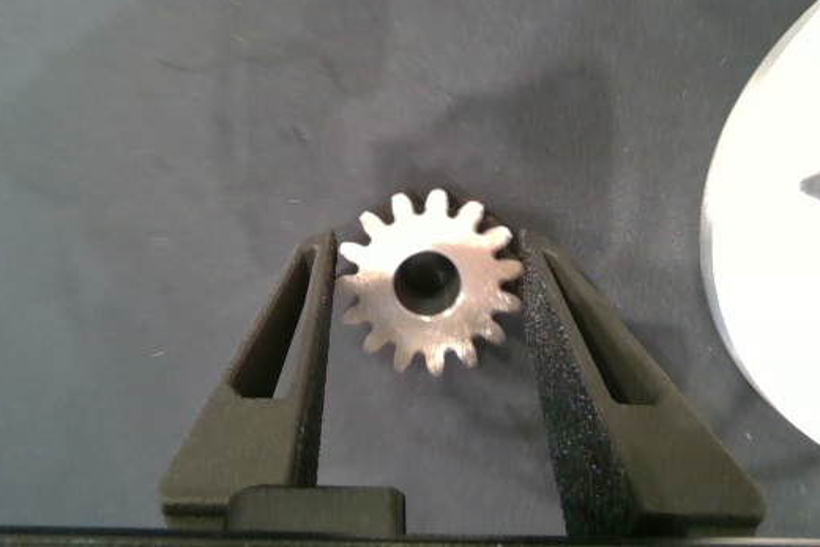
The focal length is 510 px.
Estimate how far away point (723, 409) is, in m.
0.136
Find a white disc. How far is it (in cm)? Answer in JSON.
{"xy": [792, 279], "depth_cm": 12.0}
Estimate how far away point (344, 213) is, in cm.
13.7
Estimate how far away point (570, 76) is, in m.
0.124
